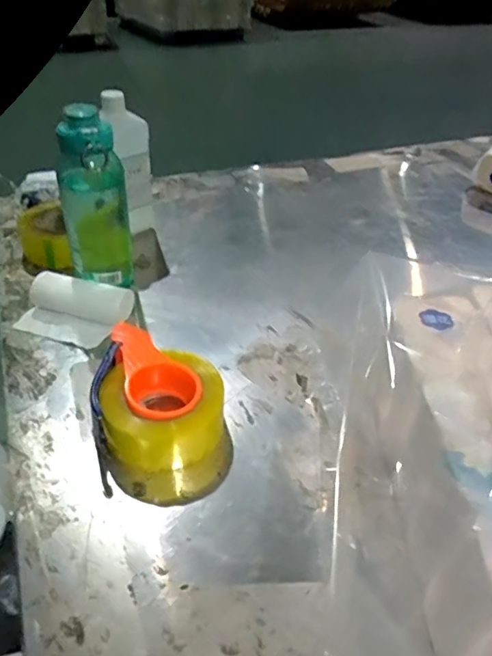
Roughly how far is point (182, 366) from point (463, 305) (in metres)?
0.30

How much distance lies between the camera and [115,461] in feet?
1.73

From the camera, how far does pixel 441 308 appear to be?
54.1 centimetres

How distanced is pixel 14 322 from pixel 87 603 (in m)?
0.40

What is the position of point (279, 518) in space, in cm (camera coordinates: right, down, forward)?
(3.1, 17.9, 49.3)

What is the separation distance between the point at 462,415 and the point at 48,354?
1.574 feet

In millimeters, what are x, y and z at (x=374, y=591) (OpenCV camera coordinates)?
(106, 218, 435)

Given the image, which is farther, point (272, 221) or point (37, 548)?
point (272, 221)

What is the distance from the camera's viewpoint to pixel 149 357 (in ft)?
1.89

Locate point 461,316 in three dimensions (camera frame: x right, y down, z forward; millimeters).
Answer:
(220, -12, 538)

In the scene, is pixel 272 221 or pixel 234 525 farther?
pixel 272 221

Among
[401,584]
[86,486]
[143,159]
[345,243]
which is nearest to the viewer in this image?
[401,584]

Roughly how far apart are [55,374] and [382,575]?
41.8 cm

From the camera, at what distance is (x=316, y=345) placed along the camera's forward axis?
1.978 feet

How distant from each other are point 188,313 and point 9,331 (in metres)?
0.24

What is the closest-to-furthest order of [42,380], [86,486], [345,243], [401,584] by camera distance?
[401,584] → [86,486] → [42,380] → [345,243]

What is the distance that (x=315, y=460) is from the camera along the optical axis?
1.806 feet

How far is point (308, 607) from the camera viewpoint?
0.43 m

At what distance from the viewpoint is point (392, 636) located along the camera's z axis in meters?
0.41

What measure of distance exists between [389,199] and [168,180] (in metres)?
0.45

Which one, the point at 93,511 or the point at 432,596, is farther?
the point at 93,511

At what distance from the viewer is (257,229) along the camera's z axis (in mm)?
934

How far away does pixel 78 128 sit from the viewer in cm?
62.6
